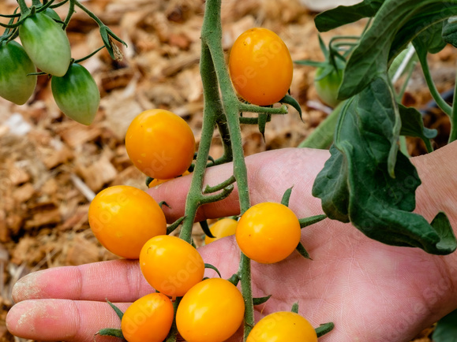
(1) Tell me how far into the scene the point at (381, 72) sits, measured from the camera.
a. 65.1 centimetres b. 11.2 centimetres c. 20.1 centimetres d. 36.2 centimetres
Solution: d
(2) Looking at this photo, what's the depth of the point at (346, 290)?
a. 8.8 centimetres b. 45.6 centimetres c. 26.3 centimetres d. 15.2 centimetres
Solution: b
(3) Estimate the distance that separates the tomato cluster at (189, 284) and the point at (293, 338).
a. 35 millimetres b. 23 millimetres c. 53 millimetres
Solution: c
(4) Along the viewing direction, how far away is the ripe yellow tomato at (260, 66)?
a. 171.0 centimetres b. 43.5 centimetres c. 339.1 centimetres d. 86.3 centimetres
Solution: b
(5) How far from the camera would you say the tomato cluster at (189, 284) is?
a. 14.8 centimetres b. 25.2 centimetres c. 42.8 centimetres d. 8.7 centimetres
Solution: c
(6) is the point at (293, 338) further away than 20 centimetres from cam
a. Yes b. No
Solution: a
